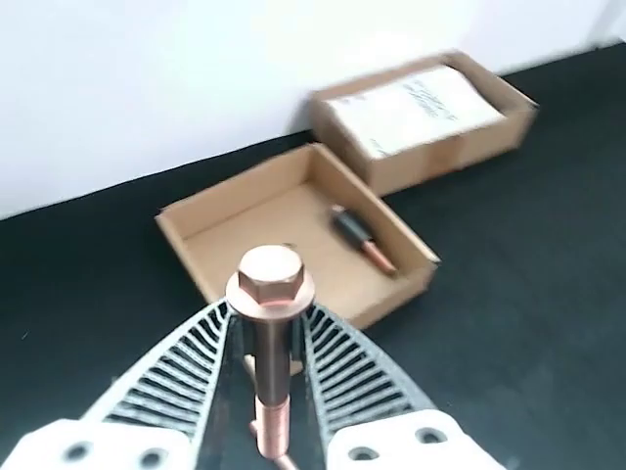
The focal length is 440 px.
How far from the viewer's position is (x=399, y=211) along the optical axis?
1.266 ft

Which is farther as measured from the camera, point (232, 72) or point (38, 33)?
point (232, 72)

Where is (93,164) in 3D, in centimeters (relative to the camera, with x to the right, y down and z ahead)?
(-18.2, -5.6, 38.7)

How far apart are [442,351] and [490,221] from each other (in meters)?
0.135

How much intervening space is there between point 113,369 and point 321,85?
1.026 feet

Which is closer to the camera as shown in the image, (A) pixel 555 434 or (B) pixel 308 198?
(A) pixel 555 434

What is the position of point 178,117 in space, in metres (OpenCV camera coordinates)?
(-0.111, -0.099, 0.394)

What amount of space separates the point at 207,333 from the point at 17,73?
0.966ft

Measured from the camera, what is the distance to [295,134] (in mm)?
456

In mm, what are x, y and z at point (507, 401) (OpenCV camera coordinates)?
(135, 114, 296)

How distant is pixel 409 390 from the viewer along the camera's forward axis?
8.5cm

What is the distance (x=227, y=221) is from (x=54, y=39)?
0.560ft

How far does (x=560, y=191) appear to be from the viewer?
0.416m

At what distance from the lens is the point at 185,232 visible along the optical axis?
34.4 centimetres

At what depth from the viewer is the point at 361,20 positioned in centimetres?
41.5

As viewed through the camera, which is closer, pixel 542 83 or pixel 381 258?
pixel 381 258

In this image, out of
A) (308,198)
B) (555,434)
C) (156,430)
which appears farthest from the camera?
(308,198)

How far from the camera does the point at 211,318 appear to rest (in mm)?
109

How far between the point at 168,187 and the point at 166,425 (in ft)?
1.108

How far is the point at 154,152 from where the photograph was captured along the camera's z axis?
409mm

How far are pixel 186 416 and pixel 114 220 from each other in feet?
1.057

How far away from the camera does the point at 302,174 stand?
1.273 ft

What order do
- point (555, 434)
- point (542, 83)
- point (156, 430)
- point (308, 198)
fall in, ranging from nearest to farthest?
point (156, 430), point (555, 434), point (308, 198), point (542, 83)
